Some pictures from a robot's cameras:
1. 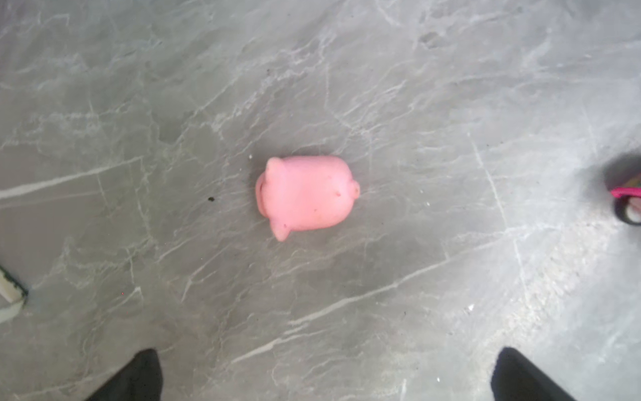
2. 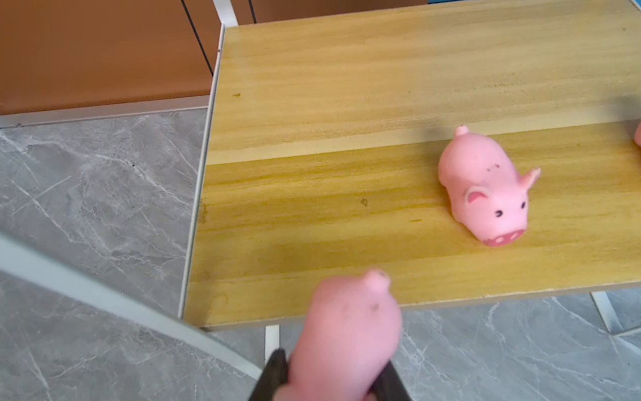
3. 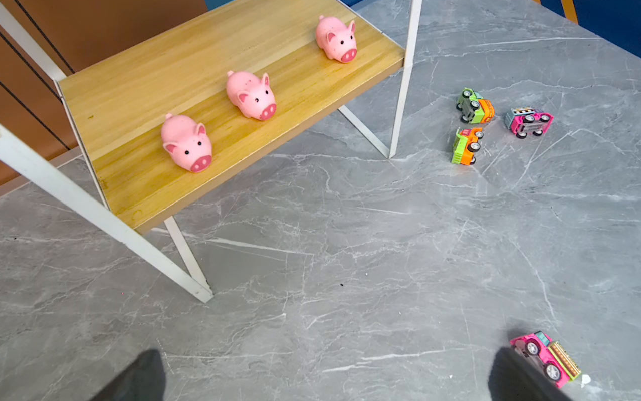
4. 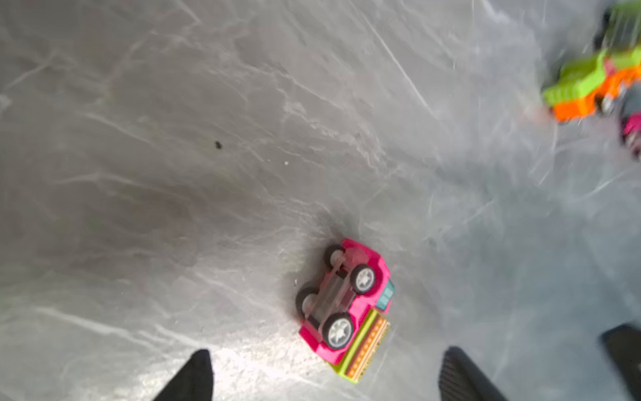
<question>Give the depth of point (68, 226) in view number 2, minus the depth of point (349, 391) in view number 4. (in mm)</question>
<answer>187 millimetres</answer>
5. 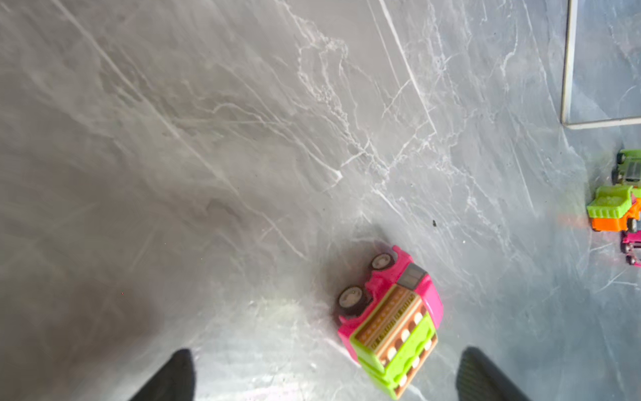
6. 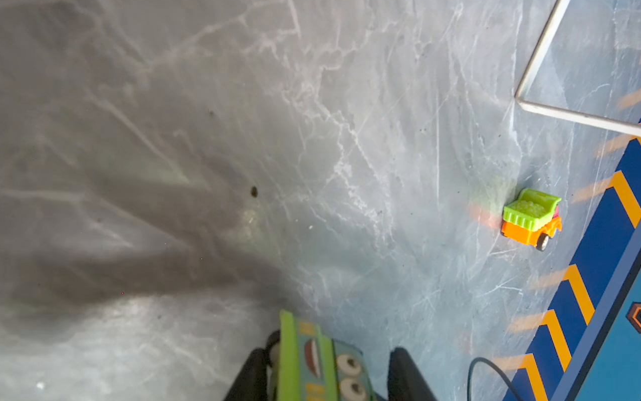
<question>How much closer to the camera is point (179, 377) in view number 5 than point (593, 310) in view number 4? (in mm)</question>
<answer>181 millimetres</answer>
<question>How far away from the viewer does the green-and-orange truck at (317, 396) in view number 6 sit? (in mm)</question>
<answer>76 millimetres</answer>
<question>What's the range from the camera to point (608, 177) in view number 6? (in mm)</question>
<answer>489 millimetres</answer>
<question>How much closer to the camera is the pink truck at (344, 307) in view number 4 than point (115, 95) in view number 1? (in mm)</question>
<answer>41 millimetres</answer>
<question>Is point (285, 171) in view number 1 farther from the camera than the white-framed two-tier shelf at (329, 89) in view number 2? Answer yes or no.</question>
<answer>No</answer>
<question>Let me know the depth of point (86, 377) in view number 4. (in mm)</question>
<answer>132 millimetres</answer>
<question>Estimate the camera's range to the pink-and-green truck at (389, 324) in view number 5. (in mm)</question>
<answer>129 millimetres</answer>
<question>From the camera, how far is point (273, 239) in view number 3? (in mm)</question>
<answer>417 millimetres</answer>
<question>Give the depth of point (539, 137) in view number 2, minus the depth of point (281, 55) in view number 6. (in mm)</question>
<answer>79 millimetres</answer>
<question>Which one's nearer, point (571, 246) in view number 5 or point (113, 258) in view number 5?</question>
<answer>Point (113, 258) in view number 5</answer>
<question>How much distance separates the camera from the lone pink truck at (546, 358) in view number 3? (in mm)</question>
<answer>316 millimetres</answer>
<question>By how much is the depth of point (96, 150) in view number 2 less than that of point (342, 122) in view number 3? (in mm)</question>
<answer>83 millimetres</answer>
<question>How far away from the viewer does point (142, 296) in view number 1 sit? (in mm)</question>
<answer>198 millimetres</answer>
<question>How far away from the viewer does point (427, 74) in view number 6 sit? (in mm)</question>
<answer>139 millimetres</answer>
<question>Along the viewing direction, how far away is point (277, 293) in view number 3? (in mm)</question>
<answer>387 millimetres</answer>
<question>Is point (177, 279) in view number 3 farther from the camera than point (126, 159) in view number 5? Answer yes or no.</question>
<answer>Yes</answer>
